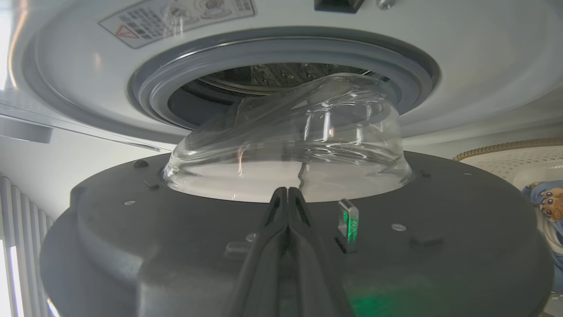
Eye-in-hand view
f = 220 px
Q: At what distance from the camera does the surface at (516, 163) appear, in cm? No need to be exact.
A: 38
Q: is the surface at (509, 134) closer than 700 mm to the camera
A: yes
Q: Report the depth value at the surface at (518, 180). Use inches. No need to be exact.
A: 16
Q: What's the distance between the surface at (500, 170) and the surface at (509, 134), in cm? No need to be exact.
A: 10
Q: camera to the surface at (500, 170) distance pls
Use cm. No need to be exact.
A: 40
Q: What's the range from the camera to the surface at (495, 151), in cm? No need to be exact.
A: 33
